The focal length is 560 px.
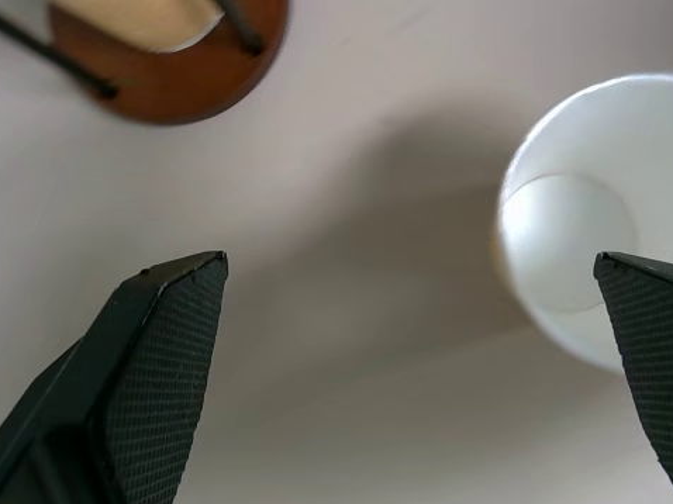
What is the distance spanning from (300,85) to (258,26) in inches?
1.13

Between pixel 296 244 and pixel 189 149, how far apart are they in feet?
0.195

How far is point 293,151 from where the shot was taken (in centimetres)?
22.6

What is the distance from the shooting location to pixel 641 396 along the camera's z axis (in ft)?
0.296

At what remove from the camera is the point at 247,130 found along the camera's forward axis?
0.228 metres

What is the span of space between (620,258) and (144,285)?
0.079m

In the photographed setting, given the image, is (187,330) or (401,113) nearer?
(187,330)

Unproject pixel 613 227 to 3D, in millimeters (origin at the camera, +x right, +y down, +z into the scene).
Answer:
(104, -9, 206)

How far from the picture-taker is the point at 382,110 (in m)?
0.223

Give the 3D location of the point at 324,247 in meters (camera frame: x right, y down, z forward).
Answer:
(-0.005, -0.002, 0.222)

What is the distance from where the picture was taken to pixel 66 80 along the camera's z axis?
0.229 m

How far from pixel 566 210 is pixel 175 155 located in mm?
157

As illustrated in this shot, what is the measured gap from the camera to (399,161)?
222mm

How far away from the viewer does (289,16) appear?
229 mm

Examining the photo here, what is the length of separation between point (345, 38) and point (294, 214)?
0.250ft

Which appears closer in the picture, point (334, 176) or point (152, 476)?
point (152, 476)

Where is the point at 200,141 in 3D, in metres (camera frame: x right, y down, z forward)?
(-0.056, -0.046, 0.228)

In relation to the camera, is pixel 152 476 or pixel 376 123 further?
pixel 376 123

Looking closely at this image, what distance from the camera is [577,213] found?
0.686 ft

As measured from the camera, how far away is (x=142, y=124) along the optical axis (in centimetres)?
22.9

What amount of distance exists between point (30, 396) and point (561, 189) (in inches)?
7.61
